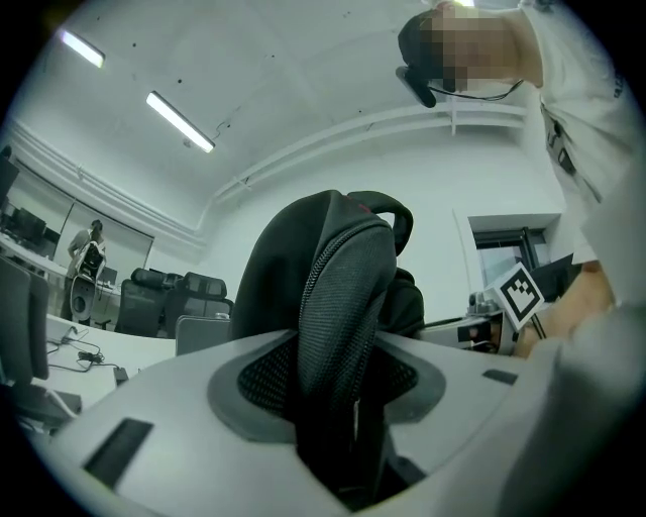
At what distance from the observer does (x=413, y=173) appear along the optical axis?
125.7 cm

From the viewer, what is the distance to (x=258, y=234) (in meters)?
1.878

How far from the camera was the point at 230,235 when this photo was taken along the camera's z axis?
2162 millimetres

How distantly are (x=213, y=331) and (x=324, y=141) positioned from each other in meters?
1.941

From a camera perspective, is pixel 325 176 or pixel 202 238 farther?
pixel 202 238

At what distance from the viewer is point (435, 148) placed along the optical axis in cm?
121.6

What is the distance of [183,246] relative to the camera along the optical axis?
213.2 centimetres

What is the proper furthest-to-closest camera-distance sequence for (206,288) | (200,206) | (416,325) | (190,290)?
(200,206), (206,288), (190,290), (416,325)

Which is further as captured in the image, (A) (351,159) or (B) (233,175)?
(B) (233,175)

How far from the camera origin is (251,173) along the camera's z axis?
71.34 inches

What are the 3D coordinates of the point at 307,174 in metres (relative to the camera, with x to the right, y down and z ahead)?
(-0.230, -1.108, 1.876)

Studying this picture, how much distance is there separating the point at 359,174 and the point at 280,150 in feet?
3.158

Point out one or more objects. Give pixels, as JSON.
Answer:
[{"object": "mesh shoulder strap", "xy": [337, 304]}]

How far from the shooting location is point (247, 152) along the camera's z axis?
1954mm

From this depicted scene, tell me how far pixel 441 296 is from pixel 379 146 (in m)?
1.726

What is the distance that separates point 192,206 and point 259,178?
1.363 m

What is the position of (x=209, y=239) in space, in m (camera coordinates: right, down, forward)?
(-2.110, -0.319, 2.397)

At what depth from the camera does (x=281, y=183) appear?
2.054 meters
